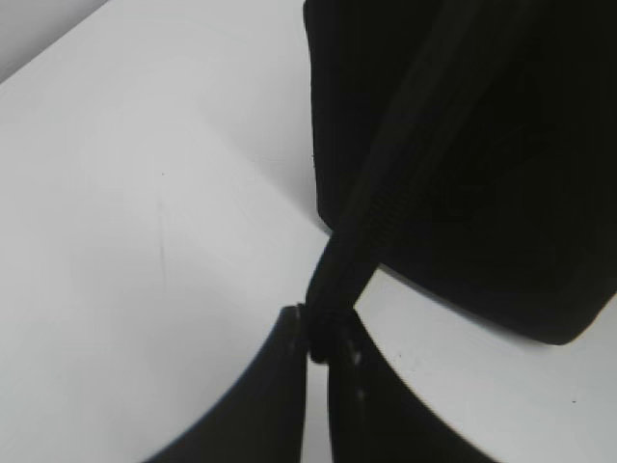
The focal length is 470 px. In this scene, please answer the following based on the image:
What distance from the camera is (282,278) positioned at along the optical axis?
28.5cm

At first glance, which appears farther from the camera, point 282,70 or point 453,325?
point 282,70

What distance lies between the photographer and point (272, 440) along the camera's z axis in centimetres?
6.9

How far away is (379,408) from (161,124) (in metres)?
0.32

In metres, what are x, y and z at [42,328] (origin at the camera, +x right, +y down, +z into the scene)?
(-0.171, 0.070, 0.304)

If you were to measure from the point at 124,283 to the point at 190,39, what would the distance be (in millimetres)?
200

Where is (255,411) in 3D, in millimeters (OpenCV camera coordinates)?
(-9, 30, 74)

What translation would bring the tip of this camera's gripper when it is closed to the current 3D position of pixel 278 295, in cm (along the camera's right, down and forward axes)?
(-2.2, 1.4, 16.1)

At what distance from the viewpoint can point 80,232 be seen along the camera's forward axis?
32.7 cm

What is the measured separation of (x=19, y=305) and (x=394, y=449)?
0.32 m

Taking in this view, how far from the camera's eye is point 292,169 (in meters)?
0.32

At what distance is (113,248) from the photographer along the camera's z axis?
0.32 meters

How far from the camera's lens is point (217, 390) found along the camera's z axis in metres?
0.27

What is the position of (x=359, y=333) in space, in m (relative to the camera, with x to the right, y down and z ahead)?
(0.010, 0.025, 0.103)

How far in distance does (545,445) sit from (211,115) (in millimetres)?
285

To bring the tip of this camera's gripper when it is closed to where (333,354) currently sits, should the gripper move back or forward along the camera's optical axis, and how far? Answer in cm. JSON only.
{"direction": "back", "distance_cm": 2.5}

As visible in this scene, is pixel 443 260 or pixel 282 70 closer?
pixel 443 260

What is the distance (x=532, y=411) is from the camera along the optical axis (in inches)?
9.13

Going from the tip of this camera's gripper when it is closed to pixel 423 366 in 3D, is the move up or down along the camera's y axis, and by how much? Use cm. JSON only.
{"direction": "down", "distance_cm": 4.5}

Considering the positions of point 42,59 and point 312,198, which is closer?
point 312,198

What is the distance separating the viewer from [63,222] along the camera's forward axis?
13.13 inches

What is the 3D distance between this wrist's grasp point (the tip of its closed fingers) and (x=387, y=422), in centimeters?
4.9

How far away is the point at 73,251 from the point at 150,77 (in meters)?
0.14

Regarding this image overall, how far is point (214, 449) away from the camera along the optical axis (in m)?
0.06

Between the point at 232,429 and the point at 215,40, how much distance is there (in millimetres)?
357
